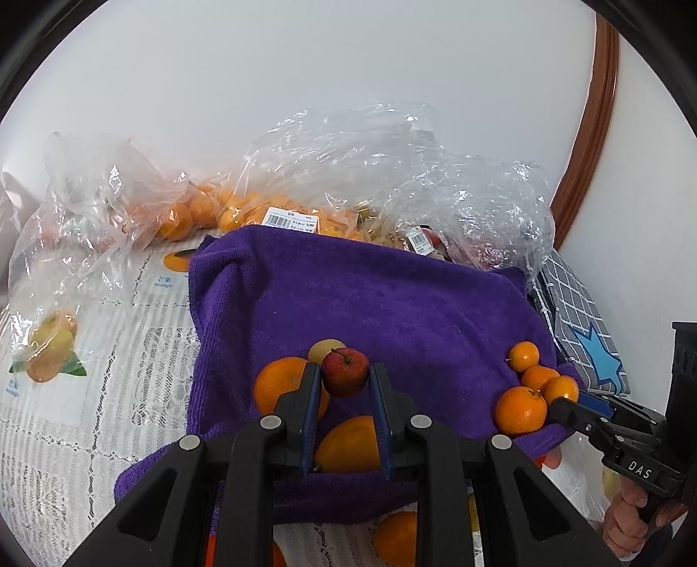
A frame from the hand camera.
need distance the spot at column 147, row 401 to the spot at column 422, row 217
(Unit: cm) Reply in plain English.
The distance is about 34.1 cm.
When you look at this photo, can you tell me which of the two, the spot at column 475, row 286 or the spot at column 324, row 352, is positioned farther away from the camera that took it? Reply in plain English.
The spot at column 475, row 286, I'd say.
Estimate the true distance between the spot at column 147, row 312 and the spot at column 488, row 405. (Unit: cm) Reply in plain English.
It's about 27.8 cm.
